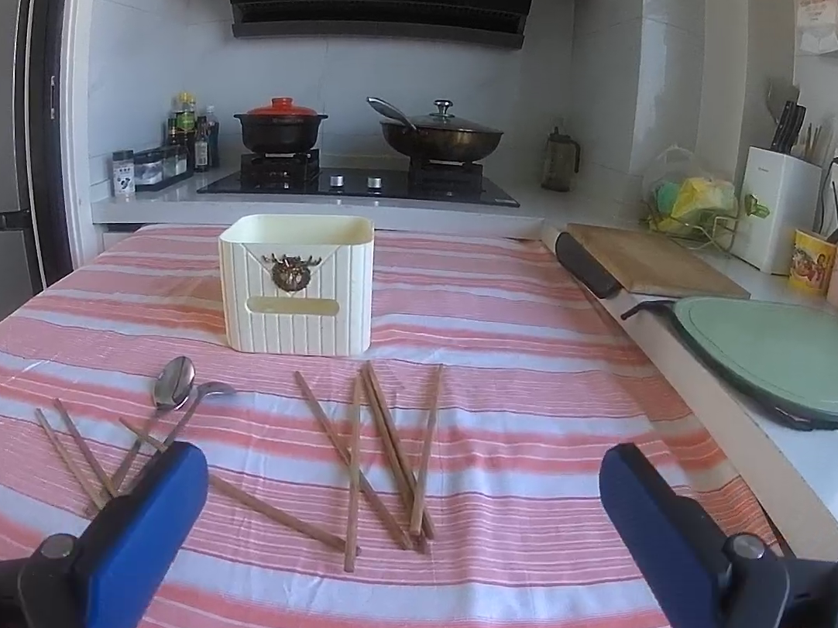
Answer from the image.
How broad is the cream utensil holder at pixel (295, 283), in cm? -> 15.7 centimetres
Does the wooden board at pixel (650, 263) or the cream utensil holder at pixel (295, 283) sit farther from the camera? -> the wooden board
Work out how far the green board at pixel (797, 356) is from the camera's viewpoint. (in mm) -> 401 millimetres
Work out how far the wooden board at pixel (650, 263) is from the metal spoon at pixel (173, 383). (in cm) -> 65.4 centimetres
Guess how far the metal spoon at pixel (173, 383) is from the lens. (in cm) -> 41.0 centimetres
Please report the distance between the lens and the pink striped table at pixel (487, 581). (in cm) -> 25.6 centimetres
